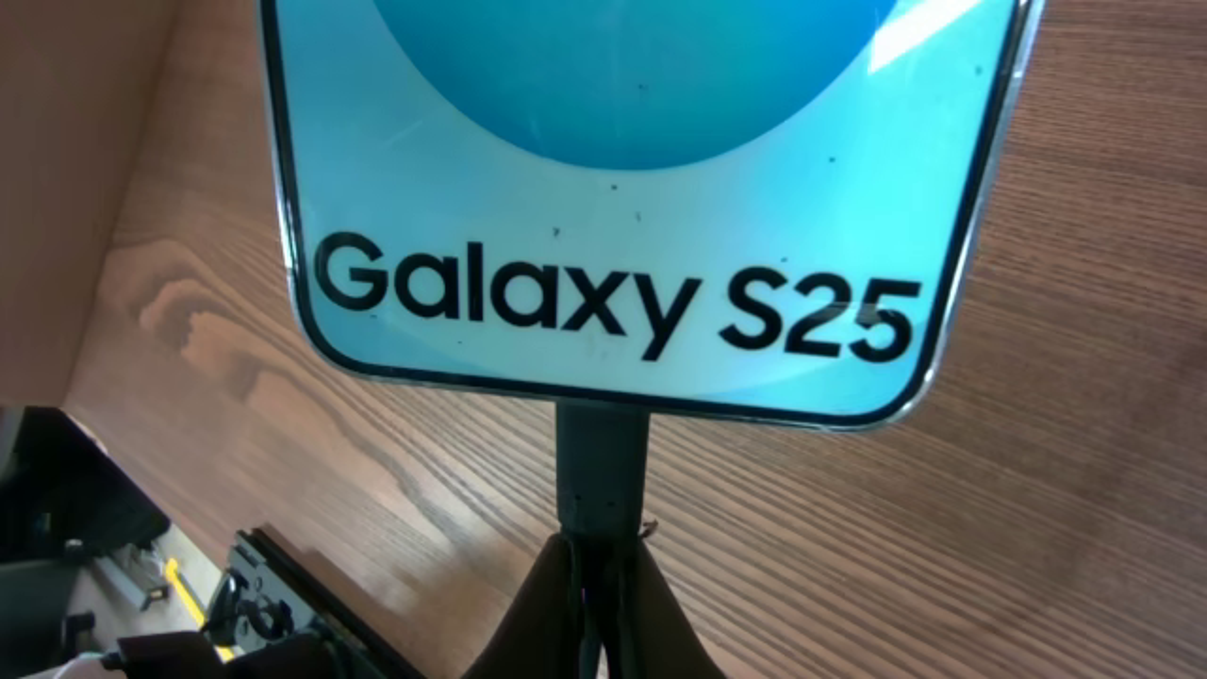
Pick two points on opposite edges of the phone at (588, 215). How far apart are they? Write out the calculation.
Real size ≈ 6.9 cm
Opposite edges: (281, 215), (977, 215)
Size in the image = 977 − 281 = 696 px
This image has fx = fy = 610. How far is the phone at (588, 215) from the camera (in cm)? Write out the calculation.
Distance from the camera = focal length × real size / size in the image = 610 × 6.9 / 696 = 6.0 cm
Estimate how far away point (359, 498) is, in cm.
45.1
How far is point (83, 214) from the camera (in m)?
0.656
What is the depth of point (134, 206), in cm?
66.4
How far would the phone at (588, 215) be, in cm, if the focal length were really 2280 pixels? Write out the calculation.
Distance from the camera = focal length × real size / size in the image = 2280 × 6.9 / 696 = 22.6 cm
